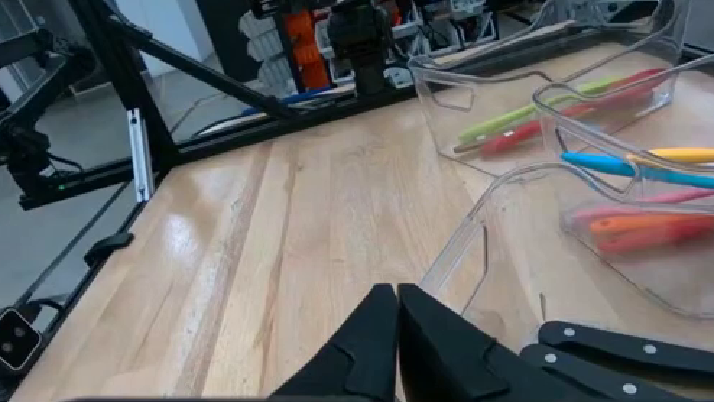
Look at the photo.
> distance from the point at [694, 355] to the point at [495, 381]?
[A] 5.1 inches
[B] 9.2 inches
B
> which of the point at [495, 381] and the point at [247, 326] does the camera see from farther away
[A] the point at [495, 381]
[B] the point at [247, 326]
B
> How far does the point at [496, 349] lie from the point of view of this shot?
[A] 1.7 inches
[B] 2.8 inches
B
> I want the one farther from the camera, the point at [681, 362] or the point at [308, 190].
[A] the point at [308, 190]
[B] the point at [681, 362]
A
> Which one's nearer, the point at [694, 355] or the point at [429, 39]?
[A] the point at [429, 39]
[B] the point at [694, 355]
B
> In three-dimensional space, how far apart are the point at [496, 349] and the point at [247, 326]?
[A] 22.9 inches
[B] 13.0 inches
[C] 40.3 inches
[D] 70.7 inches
B
